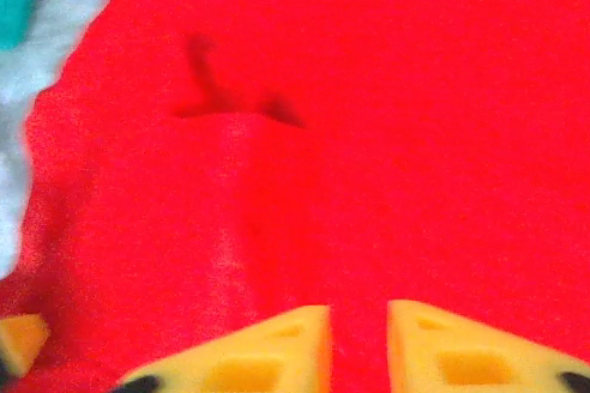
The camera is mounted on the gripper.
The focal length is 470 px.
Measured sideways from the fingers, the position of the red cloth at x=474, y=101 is 5.5 cm to the right.
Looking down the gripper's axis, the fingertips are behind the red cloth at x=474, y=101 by 13.6 cm.
